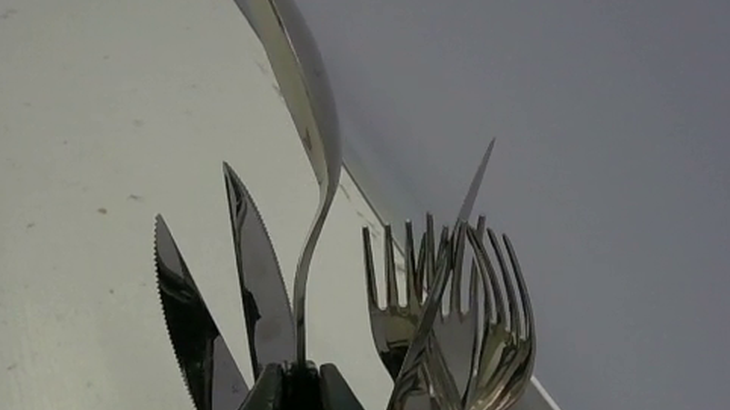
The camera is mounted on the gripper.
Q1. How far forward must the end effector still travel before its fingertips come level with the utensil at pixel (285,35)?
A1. around 4.2 centimeters

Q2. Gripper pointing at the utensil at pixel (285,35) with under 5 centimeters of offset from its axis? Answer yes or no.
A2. no

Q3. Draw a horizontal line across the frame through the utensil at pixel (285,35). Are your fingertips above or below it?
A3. below

